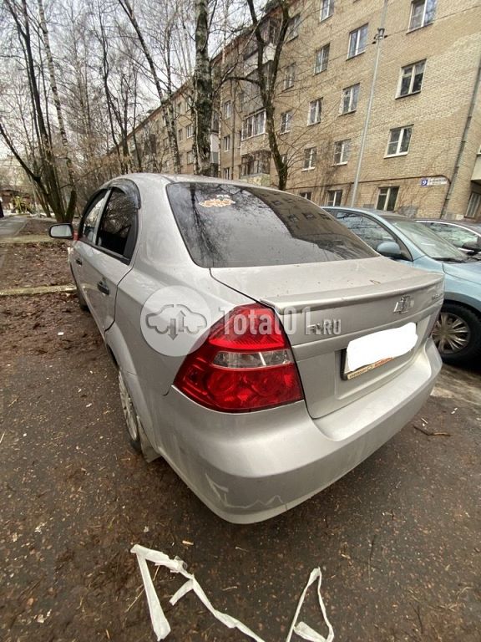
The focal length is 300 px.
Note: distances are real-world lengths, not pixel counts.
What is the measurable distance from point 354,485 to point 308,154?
20963 millimetres

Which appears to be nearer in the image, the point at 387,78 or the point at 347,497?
the point at 347,497

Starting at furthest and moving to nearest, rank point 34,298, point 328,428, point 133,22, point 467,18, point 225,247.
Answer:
1. point 467,18
2. point 133,22
3. point 34,298
4. point 225,247
5. point 328,428

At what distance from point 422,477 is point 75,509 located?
201 cm

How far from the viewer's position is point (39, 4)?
10000mm

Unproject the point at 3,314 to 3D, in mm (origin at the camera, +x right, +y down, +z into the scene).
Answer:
(-3231, -85, 4039)

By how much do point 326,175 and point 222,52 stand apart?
31.6ft

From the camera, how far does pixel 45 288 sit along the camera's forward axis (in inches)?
199

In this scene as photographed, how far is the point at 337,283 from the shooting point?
48.6 inches

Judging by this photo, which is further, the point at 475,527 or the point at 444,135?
the point at 444,135

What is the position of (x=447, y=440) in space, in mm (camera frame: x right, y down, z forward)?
(1517, 879, 2172)

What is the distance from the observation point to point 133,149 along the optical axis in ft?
85.7

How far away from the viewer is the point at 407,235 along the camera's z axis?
361cm

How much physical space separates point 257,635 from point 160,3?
1523cm

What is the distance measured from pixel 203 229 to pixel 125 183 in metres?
1.04

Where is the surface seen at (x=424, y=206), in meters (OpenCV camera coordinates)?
(8.97, -5.55, 14.42)

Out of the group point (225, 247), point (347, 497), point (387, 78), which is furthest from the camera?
point (387, 78)

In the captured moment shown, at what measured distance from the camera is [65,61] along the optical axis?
1359 centimetres

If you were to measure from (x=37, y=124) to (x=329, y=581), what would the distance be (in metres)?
20.7

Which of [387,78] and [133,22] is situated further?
[387,78]

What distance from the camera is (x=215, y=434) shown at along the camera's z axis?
1.04 metres

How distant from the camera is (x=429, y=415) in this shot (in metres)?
2.44

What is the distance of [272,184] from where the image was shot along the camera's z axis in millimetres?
21578
